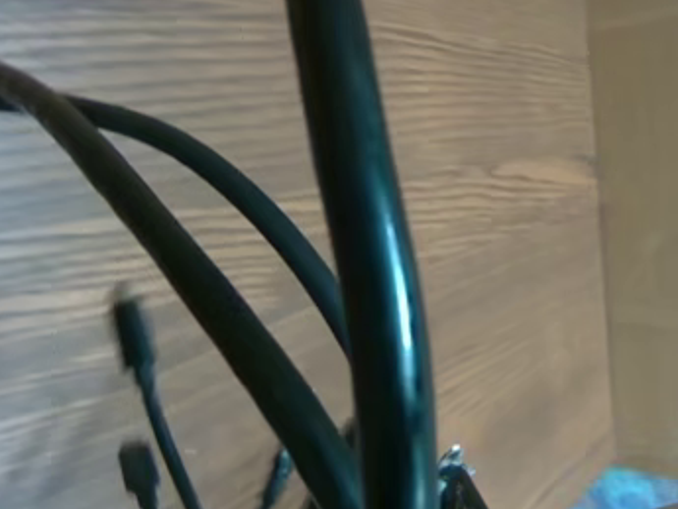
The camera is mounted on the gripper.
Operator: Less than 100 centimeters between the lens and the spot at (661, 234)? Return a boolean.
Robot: True
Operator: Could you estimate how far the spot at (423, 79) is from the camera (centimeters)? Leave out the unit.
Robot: 54
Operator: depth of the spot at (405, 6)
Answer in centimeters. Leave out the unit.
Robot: 53
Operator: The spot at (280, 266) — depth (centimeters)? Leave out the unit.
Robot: 44
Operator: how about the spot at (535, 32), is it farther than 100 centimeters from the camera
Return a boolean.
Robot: False
